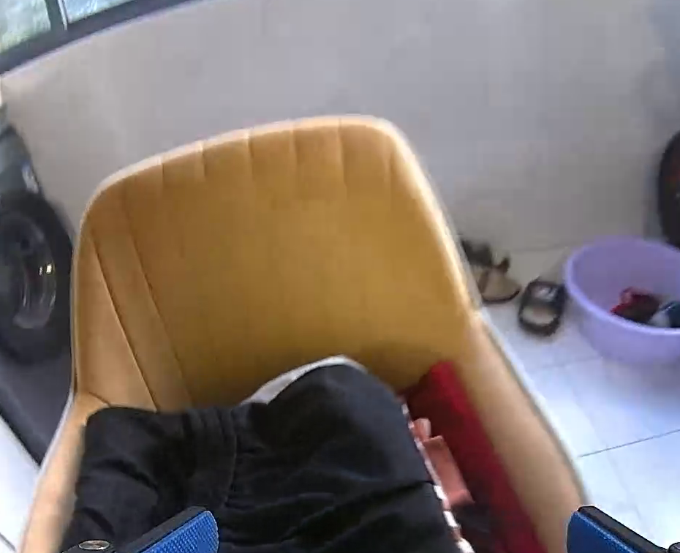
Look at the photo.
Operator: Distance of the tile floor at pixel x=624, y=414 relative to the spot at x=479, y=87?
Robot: approx. 0.95 m
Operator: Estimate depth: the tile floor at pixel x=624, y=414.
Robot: approx. 1.07 m
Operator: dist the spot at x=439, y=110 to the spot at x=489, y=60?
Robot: approx. 0.20 m
